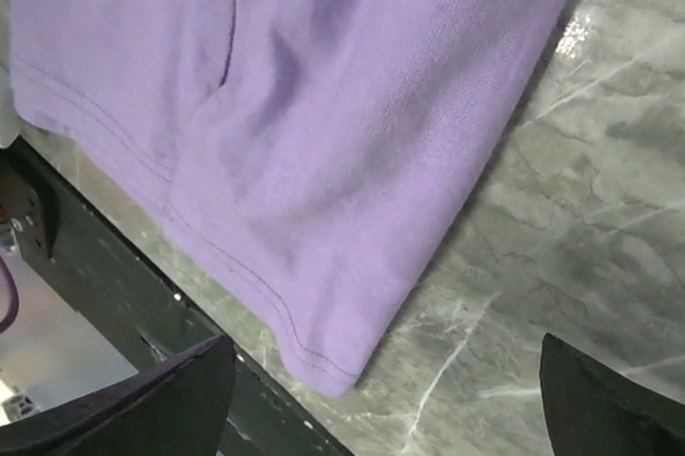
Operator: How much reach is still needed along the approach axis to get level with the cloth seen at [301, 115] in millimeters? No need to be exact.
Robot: Approx. 68 millimeters.
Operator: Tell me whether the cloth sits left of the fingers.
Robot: Yep
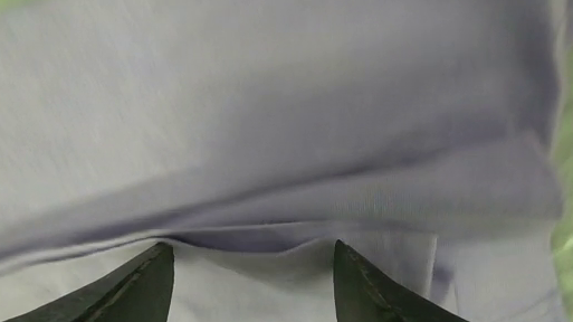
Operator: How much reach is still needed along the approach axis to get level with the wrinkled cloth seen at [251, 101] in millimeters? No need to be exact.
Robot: Approx. 43 millimeters.
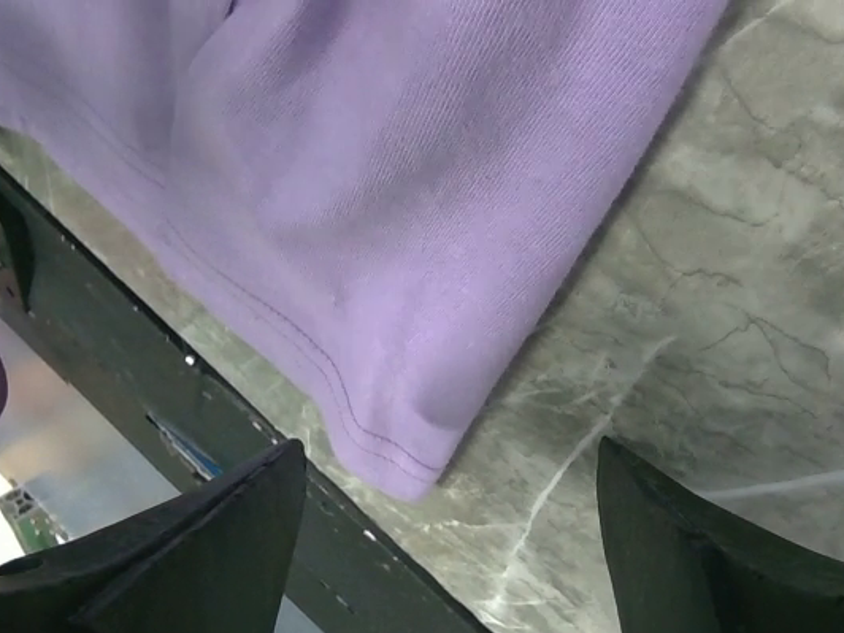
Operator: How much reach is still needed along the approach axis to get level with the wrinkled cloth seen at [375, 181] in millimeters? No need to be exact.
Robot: Approx. 31 millimeters.
